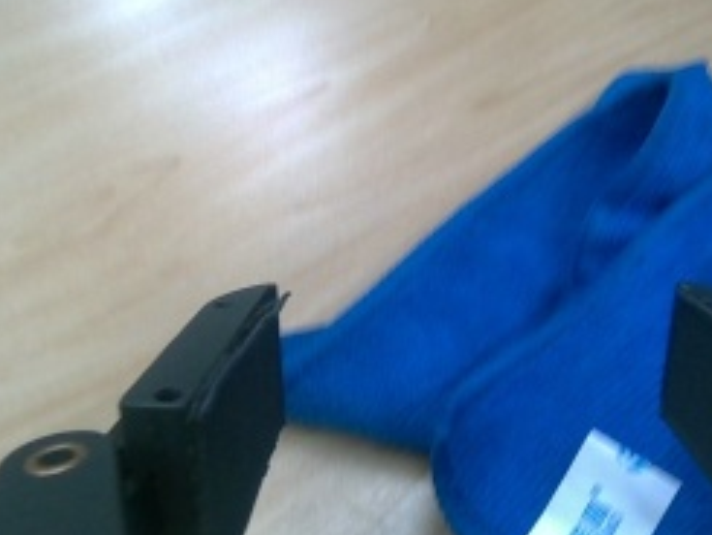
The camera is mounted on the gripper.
Depth reading at the white label?
5 inches
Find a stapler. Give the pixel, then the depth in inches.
not in frame
